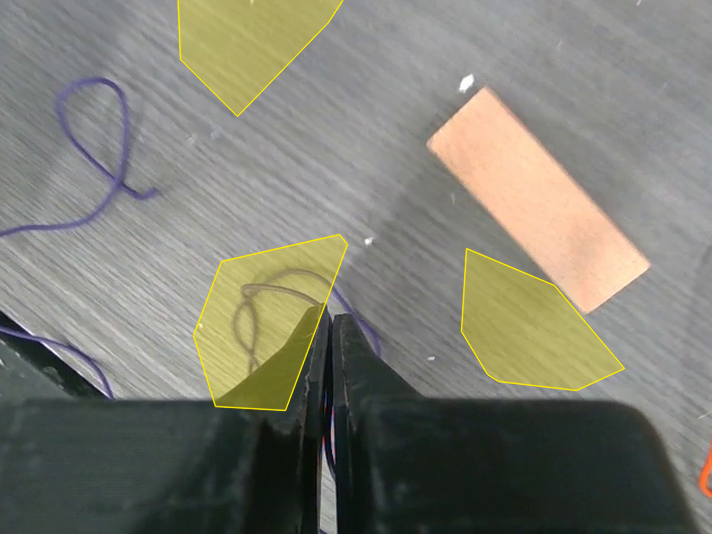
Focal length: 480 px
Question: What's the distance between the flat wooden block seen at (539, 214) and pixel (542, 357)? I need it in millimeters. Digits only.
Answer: 54

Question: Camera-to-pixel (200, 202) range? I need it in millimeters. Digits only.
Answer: 184

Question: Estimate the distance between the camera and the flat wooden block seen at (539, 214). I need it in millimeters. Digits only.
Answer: 151

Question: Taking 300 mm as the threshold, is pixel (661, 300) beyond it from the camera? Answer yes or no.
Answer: No

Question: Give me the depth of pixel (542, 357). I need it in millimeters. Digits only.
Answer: 173

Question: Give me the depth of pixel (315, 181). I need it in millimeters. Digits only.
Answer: 175

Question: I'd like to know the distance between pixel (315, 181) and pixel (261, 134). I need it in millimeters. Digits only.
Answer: 26

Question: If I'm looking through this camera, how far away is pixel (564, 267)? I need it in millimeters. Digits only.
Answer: 153

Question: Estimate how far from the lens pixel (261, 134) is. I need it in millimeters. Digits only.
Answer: 176

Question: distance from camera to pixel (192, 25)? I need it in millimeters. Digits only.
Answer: 172

